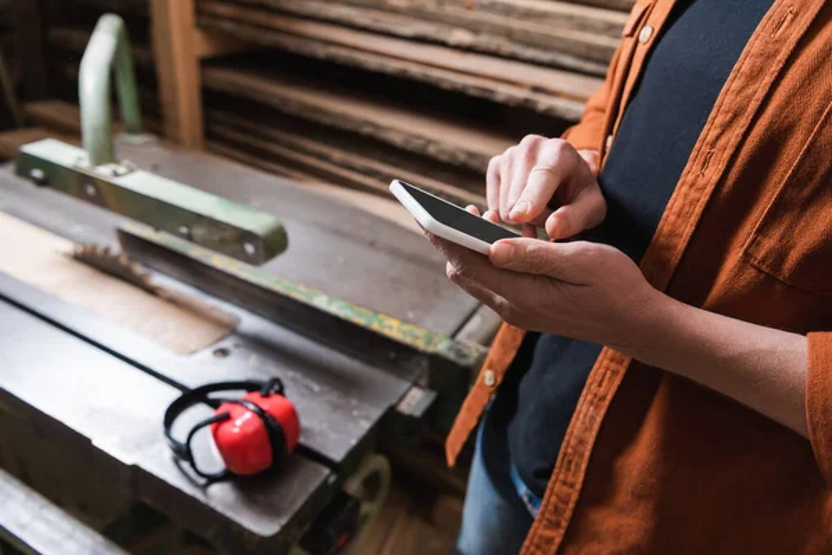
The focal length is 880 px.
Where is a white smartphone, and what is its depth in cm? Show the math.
Location: (448, 218)
Edges: (390, 189), (519, 236)
Size in the image = sqrt((519 - 390)**2 + (236 - 189)**2) = 137 px
Physical size ~ 11.9 cm
Distance = focal length * physical size / size in the image = 880 * 11.9 / 137 = 76.4 cm
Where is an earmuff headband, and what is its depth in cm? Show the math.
Location: (222, 416)
Edges: (165, 432), (283, 393)
Size in the image = sqrt((283 - 165)**2 + (432 - 393)**2) = 124 px
Physical size ~ 15.1 cm
Distance = focal length * physical size / size in the image = 880 * 15.1 / 124 = 107.2 cm
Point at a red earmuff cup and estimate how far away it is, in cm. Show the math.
Location: (254, 433)
Edges: (222, 457), (293, 405)
Size in the image = sqrt((293 - 222)**2 + (457 - 405)**2) = 88 px
Physical size ~ 9.8 cm
Distance = focal length * physical size / size in the image = 880 * 9.8 / 88 = 98.0 cm
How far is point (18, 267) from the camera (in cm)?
137.9
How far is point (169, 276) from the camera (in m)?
1.402
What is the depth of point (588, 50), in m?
1.480
